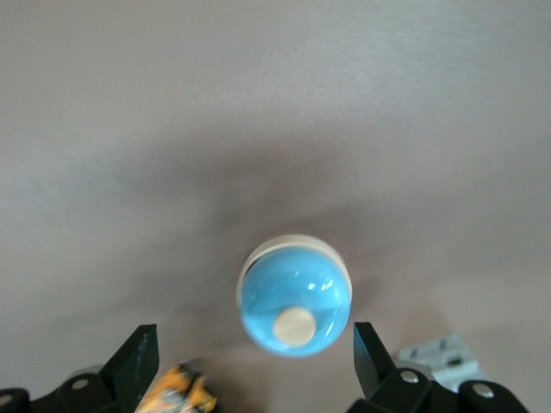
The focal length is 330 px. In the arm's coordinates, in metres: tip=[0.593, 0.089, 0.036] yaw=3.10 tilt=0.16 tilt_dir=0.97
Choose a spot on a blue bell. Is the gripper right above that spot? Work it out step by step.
Blue bell: at (295, 297)
Spot straight below the gripper: (255, 329)
Offset right in the image ~ 0.019 m
Offset up in the image ~ 0.019 m
Image right, in the arm's axes = (cos(yaw), sin(yaw)) = (cos(3.10), sin(3.10)) = (-0.999, 0.042)
Image up, in the arm's axes = (-sin(yaw), cos(yaw)) = (-0.042, -0.999)
Move = offset right * image right + offset up * image up = 0.019 * (-0.999, 0.042) + 0.019 * (-0.042, -0.999) = (-0.020, -0.018) m
New position = tip + move = (0.593, 0.089) + (-0.020, -0.018) = (0.573, 0.071) m
Length of the move = sqrt((-0.020)**2 + (-0.018)**2) = 0.027 m
Lined up (within 0.02 m)? 0.027 >= 0.02, so no
